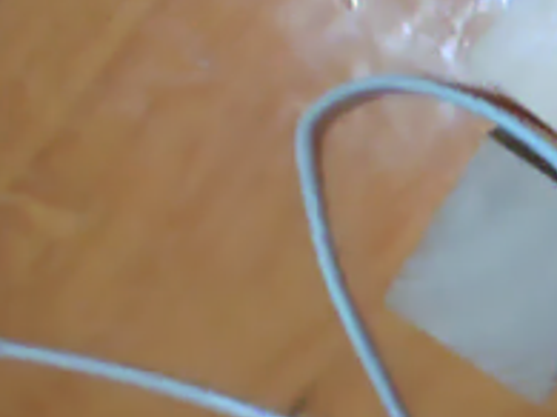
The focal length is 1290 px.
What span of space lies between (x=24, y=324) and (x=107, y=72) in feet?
0.257

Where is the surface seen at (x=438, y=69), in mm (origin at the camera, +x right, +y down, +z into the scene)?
(43, -38, 354)

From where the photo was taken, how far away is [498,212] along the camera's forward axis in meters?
0.303

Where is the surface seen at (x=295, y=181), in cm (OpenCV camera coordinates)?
(0.5, -0.8, 37.0)

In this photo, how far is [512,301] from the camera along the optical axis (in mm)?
305

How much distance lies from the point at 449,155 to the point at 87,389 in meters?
0.129

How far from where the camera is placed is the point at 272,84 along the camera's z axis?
1.207ft

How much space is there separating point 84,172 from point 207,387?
7.0 cm

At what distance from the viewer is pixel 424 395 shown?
0.368 metres

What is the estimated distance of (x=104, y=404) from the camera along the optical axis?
39.6 centimetres

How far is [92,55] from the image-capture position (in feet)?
1.253

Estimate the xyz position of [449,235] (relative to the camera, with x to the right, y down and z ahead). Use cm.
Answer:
(4.0, 0.6, 30.7)

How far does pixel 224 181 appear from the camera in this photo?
1.234ft

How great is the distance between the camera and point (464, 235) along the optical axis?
30.6cm

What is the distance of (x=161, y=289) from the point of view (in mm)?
386

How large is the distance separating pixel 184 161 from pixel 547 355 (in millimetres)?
126
